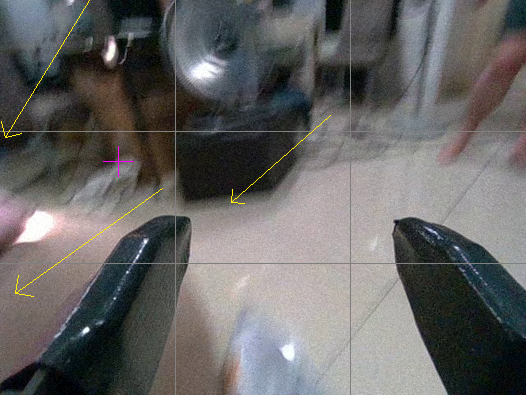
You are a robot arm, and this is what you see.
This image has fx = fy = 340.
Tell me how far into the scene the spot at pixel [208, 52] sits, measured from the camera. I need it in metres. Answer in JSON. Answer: {"result_m": 1.206}
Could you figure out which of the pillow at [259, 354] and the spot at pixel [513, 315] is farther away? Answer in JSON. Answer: {"result": "pillow at [259, 354]"}
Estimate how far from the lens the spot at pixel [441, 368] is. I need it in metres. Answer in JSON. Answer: {"result_m": 0.077}
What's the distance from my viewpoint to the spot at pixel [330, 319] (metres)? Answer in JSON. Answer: {"result_m": 0.870}
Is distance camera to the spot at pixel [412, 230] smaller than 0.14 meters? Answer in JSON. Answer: {"result": true}
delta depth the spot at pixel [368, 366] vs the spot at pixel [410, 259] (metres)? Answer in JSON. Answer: {"result_m": 0.671}
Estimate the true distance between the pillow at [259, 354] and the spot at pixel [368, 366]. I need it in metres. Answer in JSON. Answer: {"result_m": 0.460}
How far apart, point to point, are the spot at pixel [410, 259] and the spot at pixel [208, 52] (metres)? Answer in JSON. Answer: {"result_m": 1.258}
